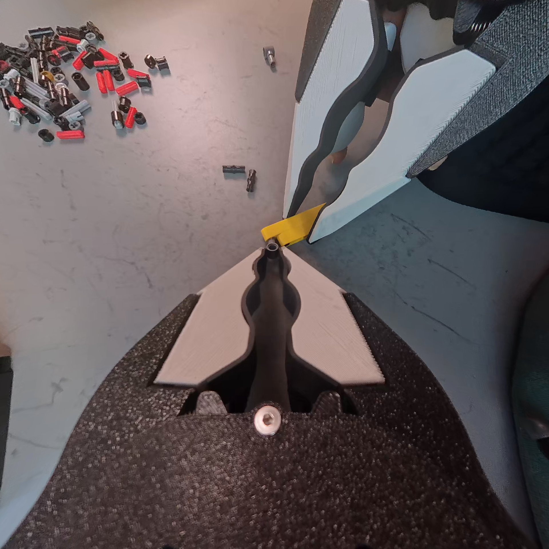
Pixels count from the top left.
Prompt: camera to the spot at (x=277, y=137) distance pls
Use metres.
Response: Looks like 0.177 metres.

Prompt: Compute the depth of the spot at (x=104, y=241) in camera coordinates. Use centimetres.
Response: 14.9 centimetres, roughly.

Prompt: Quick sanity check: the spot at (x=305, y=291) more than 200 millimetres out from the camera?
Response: no

